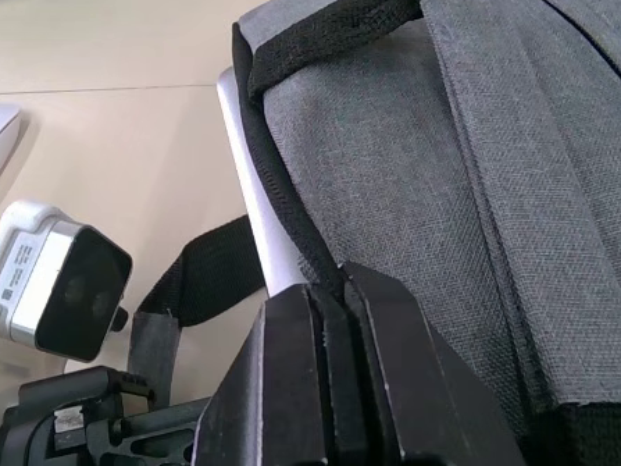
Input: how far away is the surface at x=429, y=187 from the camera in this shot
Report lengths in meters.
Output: 0.115m
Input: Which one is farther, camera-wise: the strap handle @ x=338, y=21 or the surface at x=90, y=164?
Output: the surface at x=90, y=164
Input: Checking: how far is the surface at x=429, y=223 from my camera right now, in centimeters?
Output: 11.0cm
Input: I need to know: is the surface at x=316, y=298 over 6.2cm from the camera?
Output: yes
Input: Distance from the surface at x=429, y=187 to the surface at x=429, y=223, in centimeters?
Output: 0.9cm
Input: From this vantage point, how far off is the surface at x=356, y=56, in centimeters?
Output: 13.7cm
